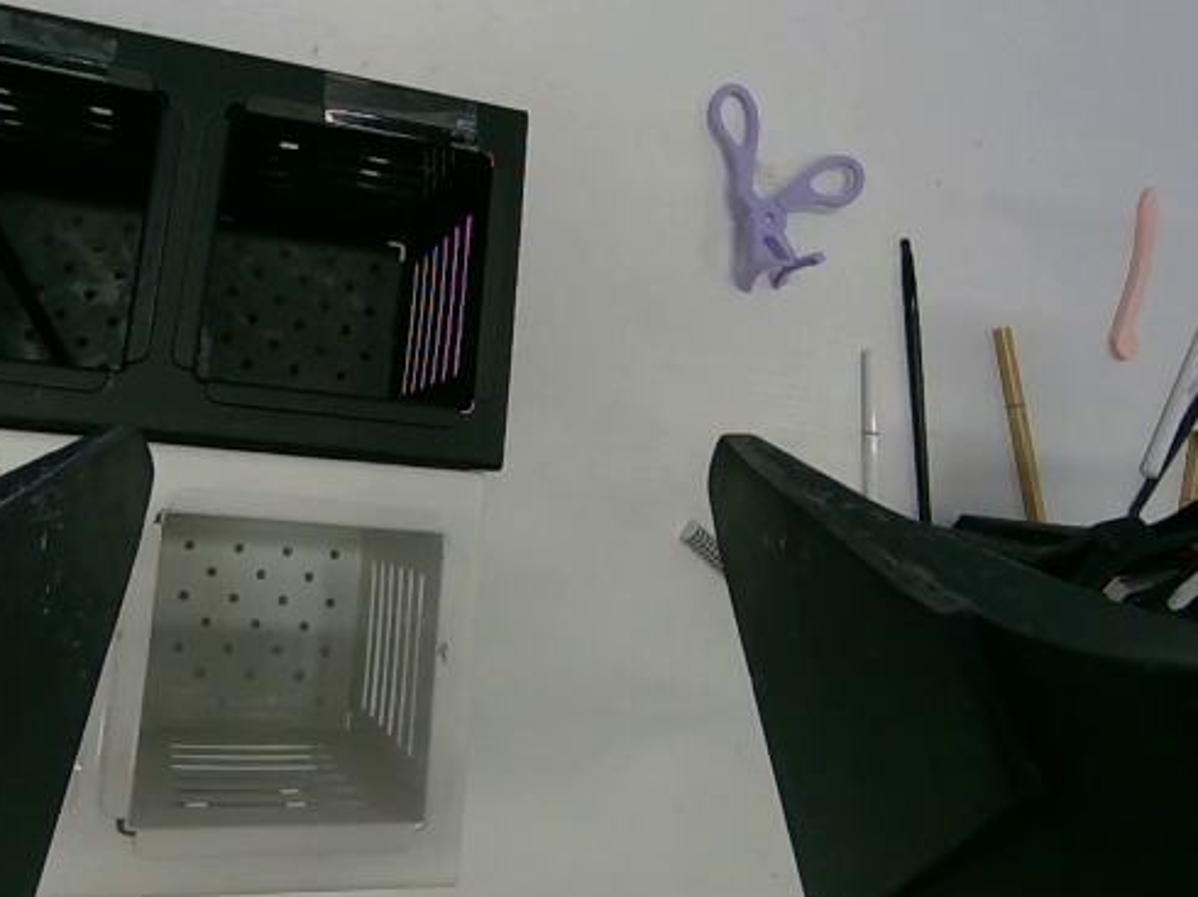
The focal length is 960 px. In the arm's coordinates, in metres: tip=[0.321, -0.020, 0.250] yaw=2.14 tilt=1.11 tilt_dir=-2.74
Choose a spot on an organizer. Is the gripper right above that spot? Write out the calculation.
Organizer: pixel (265, 250)
Going straight down, the gripper lands at: (316, 480)
Error right in the image ≈ -0.006 m
Error up in the image ≈ 0.089 m
Image right, in the arm's axes = (cos(yaw), sin(yaw)) = (cos(2.14), sin(2.14)) = (-0.539, 0.842)
Image up, in the arm's axes = (-sin(yaw), cos(yaw)) = (-0.842, -0.539)
Move = error right * image right + error up * image up = -0.006 * (-0.539, 0.842) + 0.089 * (-0.842, -0.539) = (-0.072, -0.053) m
Goal = tip + move = (0.321, -0.020) + (-0.072, -0.053) = (0.249, -0.073) m
Distance to move = sqrt((-0.072)^2 + (-0.053)^2) = 0.089 m
Lined up (within 0.02 m)? 0.089 >= 0.02, so no
